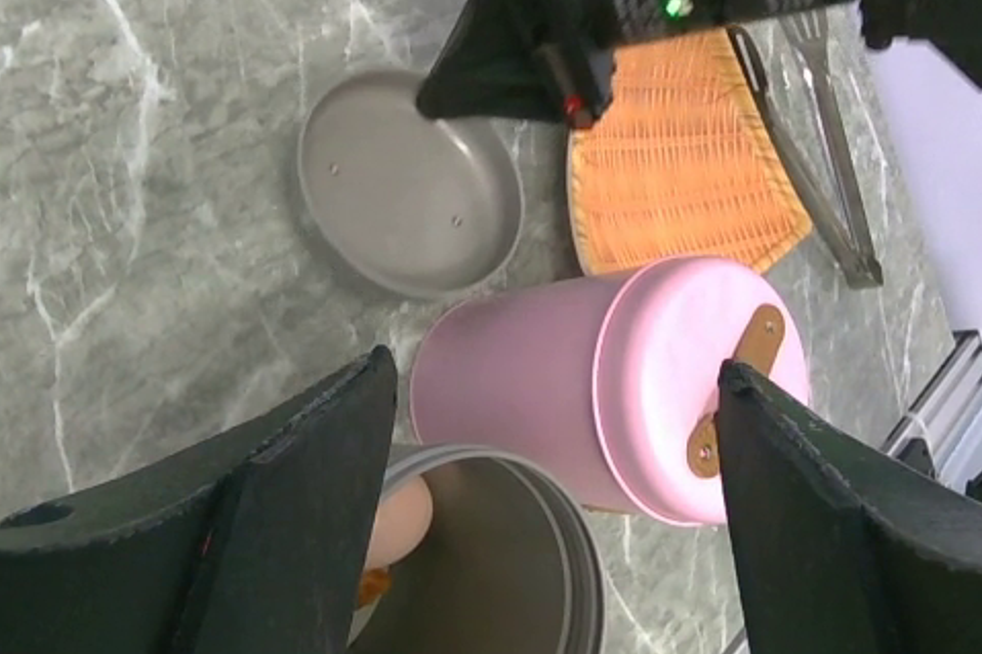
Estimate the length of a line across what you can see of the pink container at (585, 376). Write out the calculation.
Real span ~ 19.0 cm
Edge pixels: (411, 391), (808, 391)
Span in pixels = 808 - 411 = 397 px
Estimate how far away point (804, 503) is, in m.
0.089
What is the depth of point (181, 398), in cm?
33.0
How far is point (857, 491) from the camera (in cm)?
8.5
